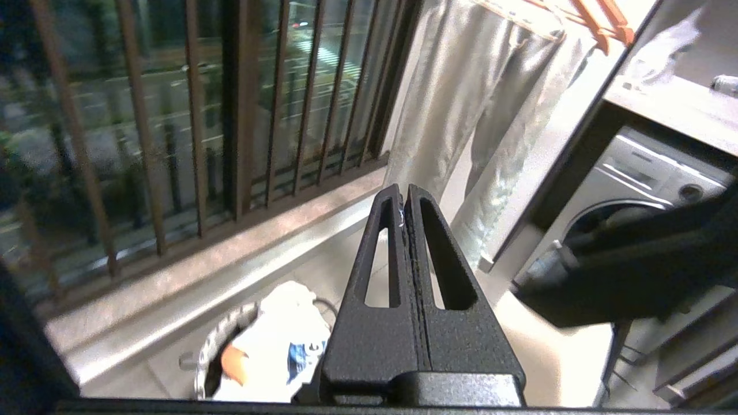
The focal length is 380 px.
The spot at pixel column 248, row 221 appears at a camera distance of 52 in.
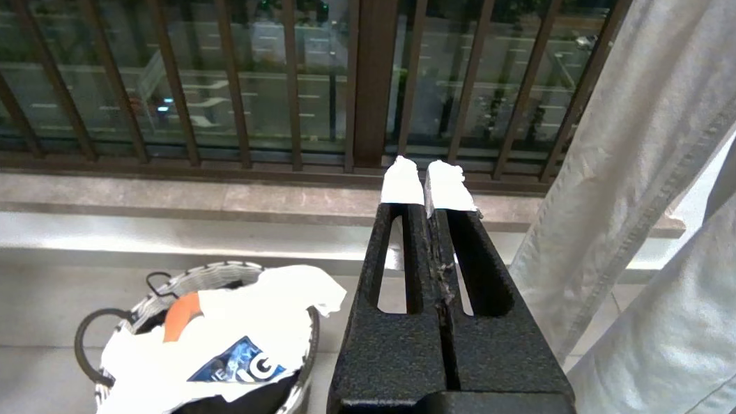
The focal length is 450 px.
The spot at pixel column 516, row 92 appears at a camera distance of 39 in.
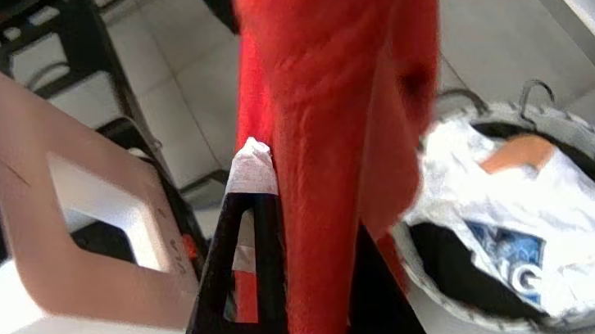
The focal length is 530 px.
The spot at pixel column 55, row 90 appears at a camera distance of 20 in.
